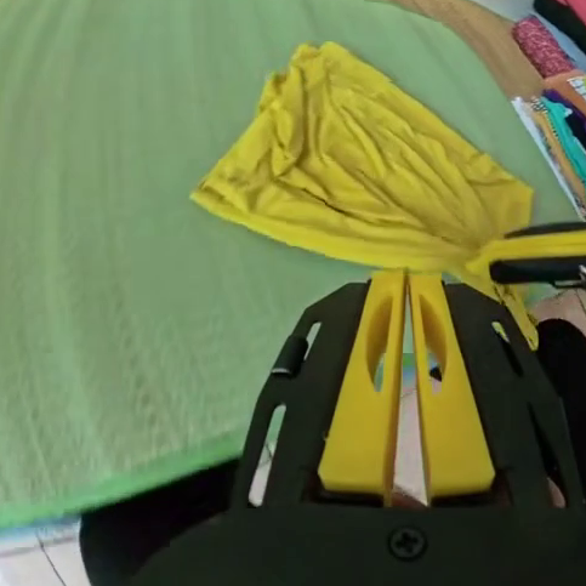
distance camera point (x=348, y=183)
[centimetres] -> 30cm.
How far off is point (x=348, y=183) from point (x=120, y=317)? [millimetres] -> 217mm.
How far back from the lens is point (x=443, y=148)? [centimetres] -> 37cm.
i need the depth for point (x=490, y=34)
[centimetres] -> 65cm.
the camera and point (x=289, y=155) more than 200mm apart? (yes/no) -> Yes.
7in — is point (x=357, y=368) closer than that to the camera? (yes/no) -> Yes.
